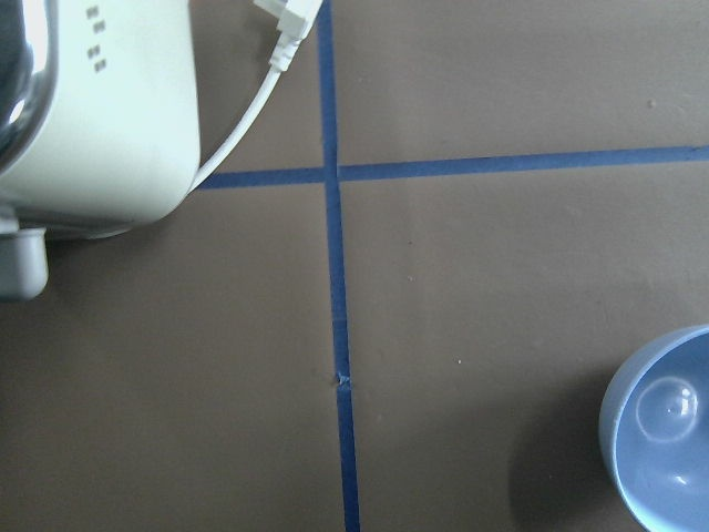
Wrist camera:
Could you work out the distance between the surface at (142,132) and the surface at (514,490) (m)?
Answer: 0.312
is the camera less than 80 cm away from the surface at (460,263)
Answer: Yes.
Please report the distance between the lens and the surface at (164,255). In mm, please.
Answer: 336
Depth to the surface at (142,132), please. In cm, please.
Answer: 22.4
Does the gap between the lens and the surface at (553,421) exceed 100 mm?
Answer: Yes.
